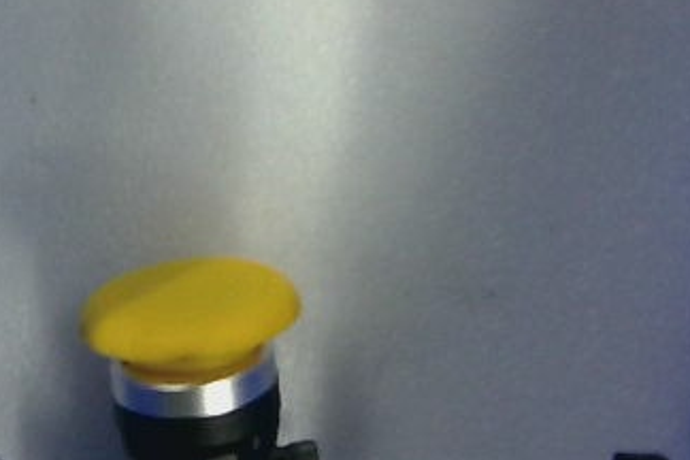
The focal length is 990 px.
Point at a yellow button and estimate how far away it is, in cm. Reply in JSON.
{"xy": [179, 318], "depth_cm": 17.1}
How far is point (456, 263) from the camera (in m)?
0.196
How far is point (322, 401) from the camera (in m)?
0.198
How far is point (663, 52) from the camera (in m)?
0.191
